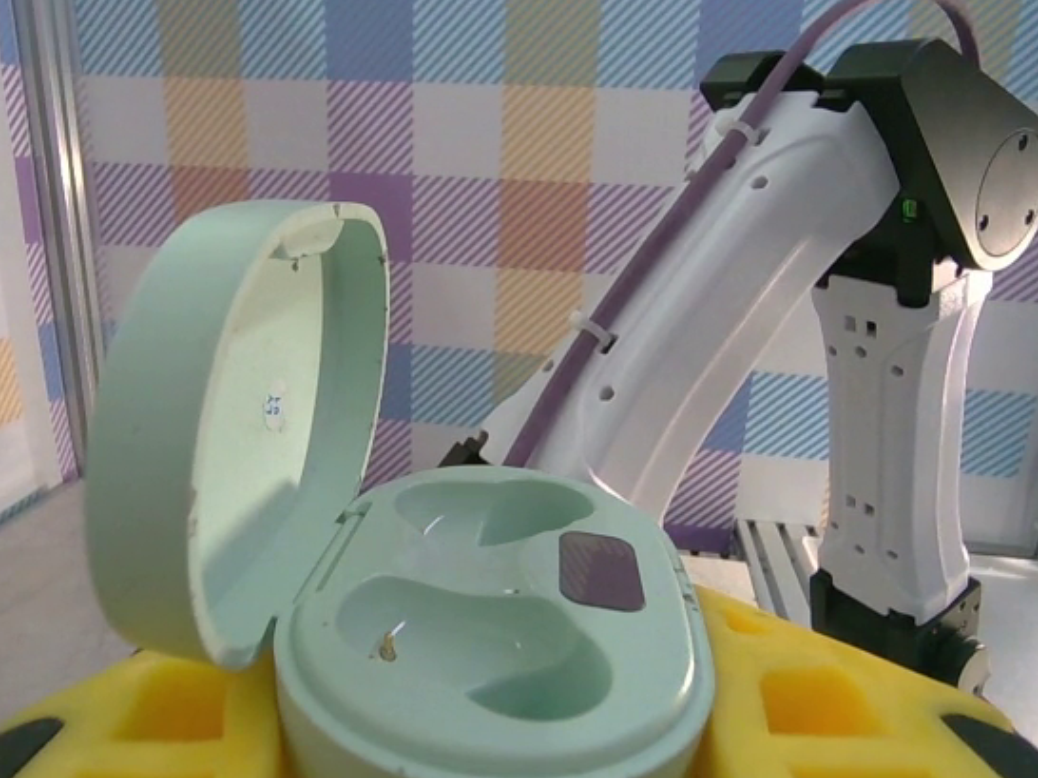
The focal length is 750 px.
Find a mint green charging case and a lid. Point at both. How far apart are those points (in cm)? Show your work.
Mint green charging case: pixel (487, 630), depth ≈ 6.8 cm
Lid: pixel (238, 400), depth ≈ 7.4 cm
Gap across the image ≈ 3.2 cm
Depth gap = 7.4 - 6.8 = 0.6 cm
Total distance = √(gap across the image² + depth gap²) = √(3.2² + 0.6²) = 3.3 cm
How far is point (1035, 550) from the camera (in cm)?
73.7
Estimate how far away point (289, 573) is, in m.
0.078
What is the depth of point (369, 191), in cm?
75.9
